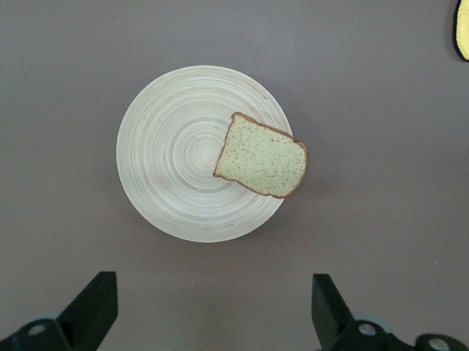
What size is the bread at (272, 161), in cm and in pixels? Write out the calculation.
Actual size ≈ 14.0 cm
Opposite edges: (224, 143), (304, 174)
Size in the image = √((304 - 224)² + (174 - 143)²) = 86 px
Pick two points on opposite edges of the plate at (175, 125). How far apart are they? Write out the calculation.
Actual size ≈ 29.8 cm
Opposite edges: (191, 240), (212, 66)
Size in the image = √((212 - 191)² + (240 - 66)²) = 175 px
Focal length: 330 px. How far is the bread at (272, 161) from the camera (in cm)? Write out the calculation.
Distance from the camera = focal length × actual size / size in the image = 330 × 14.0 / 86 = 53.7 cm
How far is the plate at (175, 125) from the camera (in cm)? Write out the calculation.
Distance from the camera = focal length × actual size / size in the image = 330 × 29.8 / 175 = 56.2 cm
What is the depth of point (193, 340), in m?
0.652
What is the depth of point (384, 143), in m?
0.581
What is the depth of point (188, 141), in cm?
57.8
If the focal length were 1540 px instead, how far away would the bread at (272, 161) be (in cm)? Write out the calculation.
Distance from the camera = focal length × actual size / size in the image = 1540 × 14.0 / 86 = 250.7 cm
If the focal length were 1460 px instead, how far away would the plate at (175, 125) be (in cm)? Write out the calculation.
Distance from the camera = focal length × actual size / size in the image = 1460 × 29.8 / 175 = 248.6 cm
